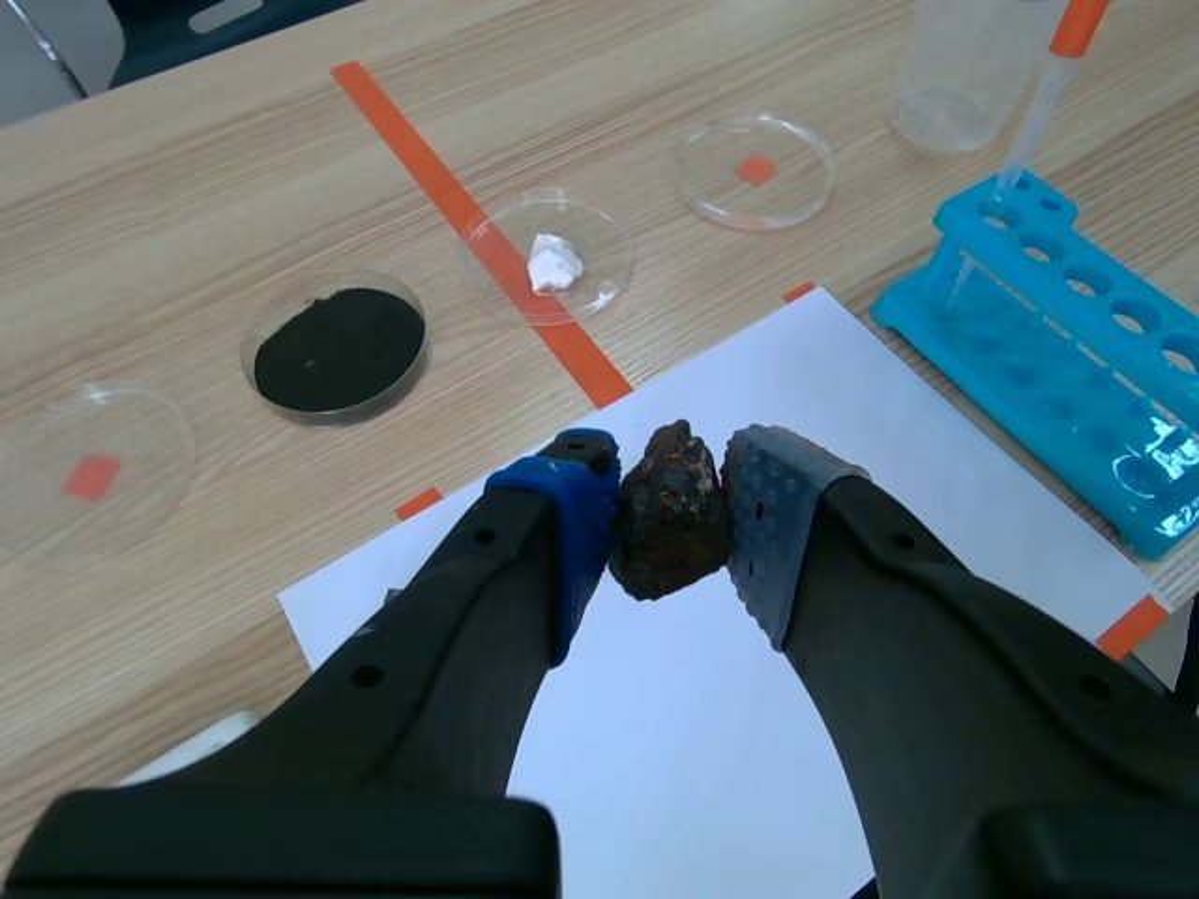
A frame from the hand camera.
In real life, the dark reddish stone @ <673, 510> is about 3.2 cm long.
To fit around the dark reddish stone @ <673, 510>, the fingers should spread 2.0 cm.
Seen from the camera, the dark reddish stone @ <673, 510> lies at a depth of 13.2 cm.
